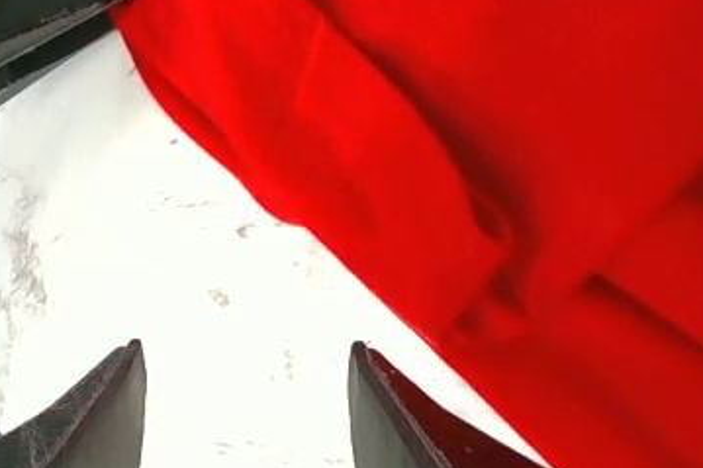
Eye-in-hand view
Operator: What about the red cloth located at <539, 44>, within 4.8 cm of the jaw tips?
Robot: no
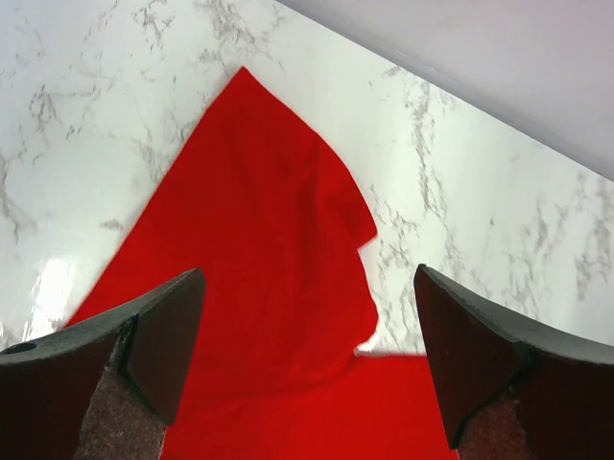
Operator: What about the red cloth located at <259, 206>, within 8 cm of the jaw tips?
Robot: no
